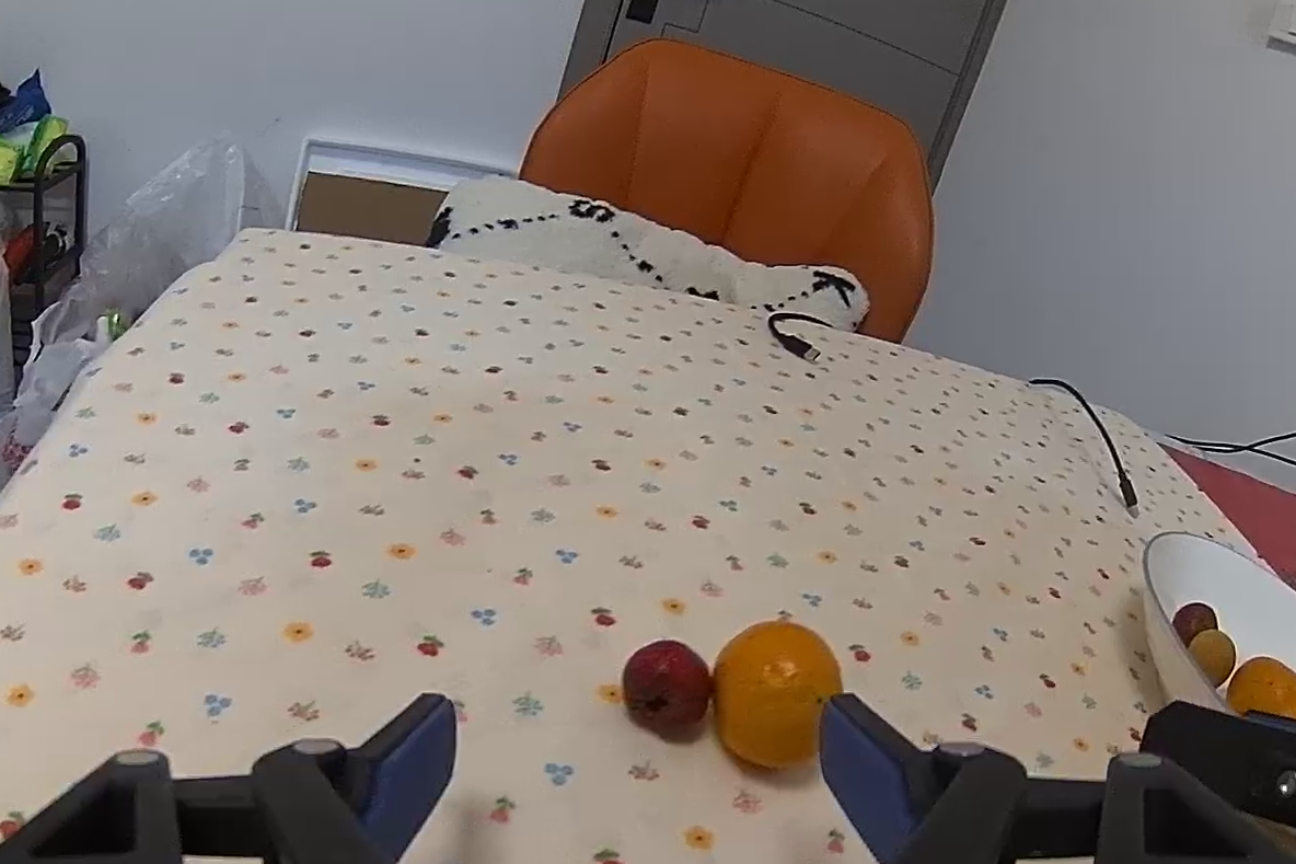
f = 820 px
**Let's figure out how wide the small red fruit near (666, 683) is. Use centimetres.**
2.5 cm

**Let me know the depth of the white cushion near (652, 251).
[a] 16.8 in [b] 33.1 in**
[b]

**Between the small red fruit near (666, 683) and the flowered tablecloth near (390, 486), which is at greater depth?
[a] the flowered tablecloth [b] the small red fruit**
[a]

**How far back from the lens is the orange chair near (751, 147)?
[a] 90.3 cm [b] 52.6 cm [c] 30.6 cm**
[a]

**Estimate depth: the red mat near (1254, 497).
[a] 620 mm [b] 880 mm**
[a]

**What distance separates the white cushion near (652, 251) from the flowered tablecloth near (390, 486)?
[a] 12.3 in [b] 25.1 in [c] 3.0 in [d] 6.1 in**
[b]

